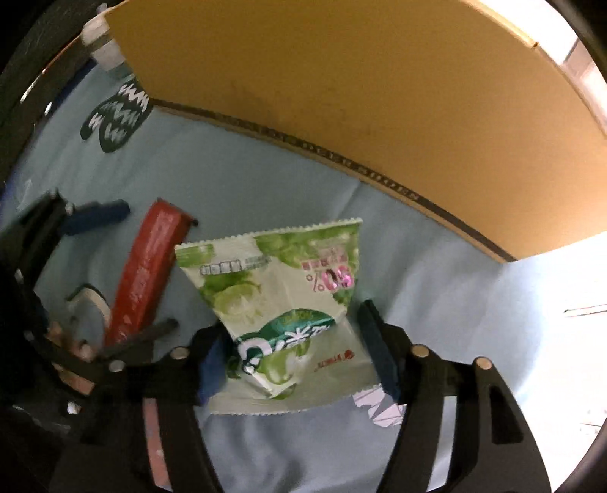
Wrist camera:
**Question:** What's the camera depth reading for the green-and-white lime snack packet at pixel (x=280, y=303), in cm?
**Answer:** 7.8 cm

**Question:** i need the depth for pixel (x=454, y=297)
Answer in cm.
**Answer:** 11.4 cm

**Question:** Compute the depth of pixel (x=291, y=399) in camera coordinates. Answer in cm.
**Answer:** 8.5 cm

